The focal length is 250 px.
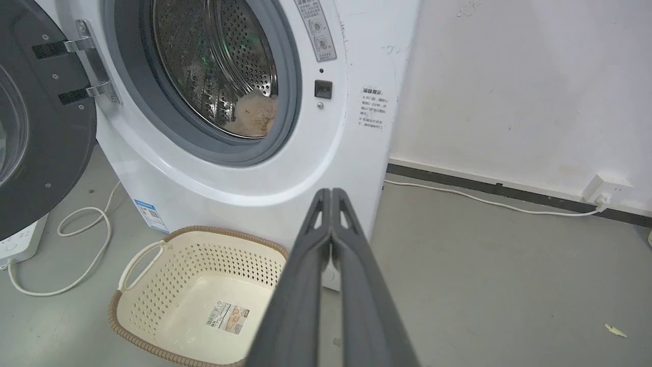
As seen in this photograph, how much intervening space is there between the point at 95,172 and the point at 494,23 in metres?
1.43

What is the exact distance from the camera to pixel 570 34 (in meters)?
0.59

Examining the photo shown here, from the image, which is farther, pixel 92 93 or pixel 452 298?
pixel 452 298

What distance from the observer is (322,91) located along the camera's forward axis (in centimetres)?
32.3

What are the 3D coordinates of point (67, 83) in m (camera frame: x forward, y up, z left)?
(0.386, 0.158, 0.419)

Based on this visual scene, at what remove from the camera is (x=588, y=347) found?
507 mm

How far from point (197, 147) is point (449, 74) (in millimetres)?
708

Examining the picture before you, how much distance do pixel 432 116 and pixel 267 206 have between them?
632 millimetres

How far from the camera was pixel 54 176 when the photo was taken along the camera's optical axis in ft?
1.38

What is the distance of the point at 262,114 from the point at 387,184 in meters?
0.54

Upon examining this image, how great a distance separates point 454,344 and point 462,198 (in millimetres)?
501

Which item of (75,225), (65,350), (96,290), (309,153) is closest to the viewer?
(309,153)

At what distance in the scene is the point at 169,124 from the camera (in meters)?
0.47

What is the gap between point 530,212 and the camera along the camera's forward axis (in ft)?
2.68

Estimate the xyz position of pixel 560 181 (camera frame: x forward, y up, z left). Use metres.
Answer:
(0.788, -0.002, -0.775)

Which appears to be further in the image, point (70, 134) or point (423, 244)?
point (423, 244)

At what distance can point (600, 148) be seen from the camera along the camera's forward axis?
0.70 meters

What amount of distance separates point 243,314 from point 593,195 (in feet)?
3.59

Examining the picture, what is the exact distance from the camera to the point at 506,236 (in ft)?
2.45

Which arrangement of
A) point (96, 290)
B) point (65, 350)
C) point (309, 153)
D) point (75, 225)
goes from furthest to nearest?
1. point (75, 225)
2. point (96, 290)
3. point (65, 350)
4. point (309, 153)

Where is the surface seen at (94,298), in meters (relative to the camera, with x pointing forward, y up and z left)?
(0.579, -0.288, 0.557)

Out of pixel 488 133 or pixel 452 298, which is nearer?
pixel 452 298

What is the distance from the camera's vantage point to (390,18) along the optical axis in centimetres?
23.8
